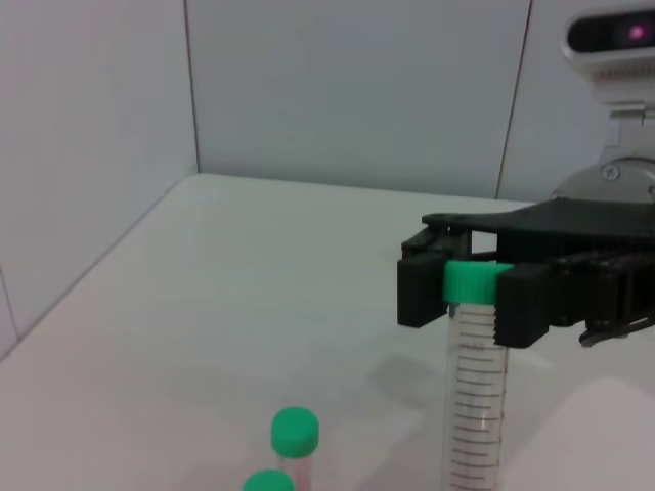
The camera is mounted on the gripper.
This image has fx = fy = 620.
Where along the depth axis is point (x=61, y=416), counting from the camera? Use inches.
16.3 in.
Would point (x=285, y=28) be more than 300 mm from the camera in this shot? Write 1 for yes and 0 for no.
1
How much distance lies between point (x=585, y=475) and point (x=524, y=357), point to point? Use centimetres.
11.3 cm.
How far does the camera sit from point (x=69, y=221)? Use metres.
0.525 m.
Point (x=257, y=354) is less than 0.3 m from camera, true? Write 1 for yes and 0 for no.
0
